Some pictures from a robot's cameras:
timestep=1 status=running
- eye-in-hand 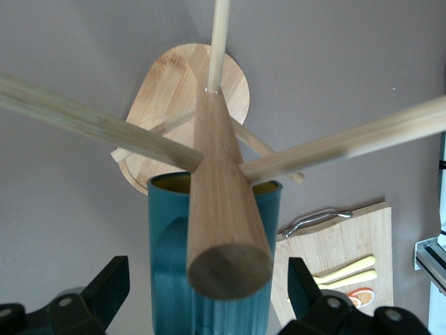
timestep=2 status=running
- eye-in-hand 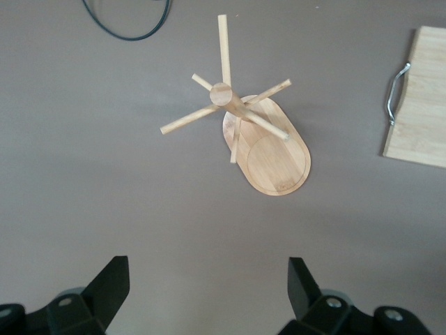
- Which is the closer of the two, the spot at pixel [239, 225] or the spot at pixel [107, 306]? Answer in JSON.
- {"value": "spot at pixel [107, 306]"}
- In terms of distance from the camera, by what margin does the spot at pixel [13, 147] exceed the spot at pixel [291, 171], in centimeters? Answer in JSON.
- {"value_cm": 10.6}
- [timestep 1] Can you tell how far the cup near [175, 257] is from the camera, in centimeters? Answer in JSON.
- {"value_cm": 11.3}
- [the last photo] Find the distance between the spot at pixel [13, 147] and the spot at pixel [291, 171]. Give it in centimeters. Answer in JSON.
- {"value_cm": 67.1}
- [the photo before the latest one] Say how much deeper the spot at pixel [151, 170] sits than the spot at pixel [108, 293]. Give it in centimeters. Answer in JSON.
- {"value_cm": 24.5}
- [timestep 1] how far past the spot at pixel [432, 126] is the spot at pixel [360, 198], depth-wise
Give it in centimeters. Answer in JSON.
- {"value_cm": 36.2}
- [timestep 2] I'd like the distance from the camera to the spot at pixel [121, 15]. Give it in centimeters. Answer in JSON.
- {"value_cm": 57.9}
